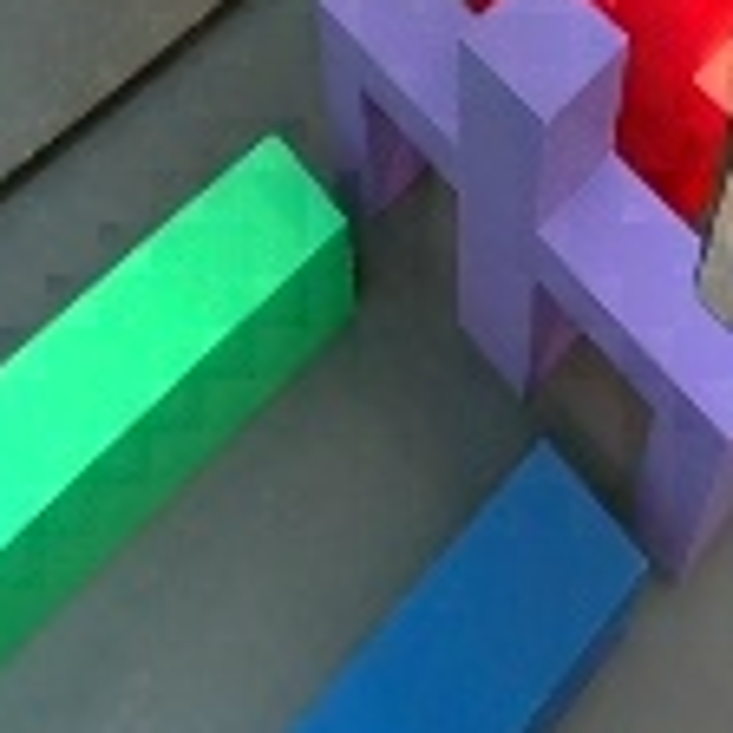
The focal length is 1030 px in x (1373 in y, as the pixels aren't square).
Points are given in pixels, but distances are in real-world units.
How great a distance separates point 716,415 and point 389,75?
0.378ft

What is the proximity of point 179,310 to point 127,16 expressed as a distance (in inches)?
4.51

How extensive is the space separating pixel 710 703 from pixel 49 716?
0.180m

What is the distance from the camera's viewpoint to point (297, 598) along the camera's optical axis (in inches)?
11.84

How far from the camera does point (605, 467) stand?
0.310m

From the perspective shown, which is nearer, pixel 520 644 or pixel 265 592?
pixel 520 644

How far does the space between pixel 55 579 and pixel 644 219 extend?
0.178m

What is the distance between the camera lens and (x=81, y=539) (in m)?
0.296

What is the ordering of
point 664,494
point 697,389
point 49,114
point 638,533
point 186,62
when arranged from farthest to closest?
1. point 186,62
2. point 49,114
3. point 638,533
4. point 664,494
5. point 697,389

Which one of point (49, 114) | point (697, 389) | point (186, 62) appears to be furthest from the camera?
point (186, 62)

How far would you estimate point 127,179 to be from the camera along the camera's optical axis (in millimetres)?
366

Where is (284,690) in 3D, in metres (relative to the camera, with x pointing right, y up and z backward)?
(-0.022, -0.066, -0.291)

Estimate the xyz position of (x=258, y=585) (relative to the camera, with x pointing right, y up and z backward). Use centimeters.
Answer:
(-3.0, -4.6, -30.3)

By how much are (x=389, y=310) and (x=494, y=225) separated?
6.3cm

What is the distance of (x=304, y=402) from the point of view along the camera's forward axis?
326 mm

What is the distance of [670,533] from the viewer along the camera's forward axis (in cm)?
28.3

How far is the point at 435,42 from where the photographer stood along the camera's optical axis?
0.291m

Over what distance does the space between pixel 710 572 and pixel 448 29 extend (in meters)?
0.141

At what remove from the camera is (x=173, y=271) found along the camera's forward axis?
0.304 meters

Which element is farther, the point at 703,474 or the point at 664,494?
the point at 664,494

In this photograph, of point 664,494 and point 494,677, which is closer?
point 494,677

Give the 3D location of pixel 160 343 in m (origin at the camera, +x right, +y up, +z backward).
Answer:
(-0.057, 0.005, -0.295)

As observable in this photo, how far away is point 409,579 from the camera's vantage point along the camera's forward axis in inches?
11.82
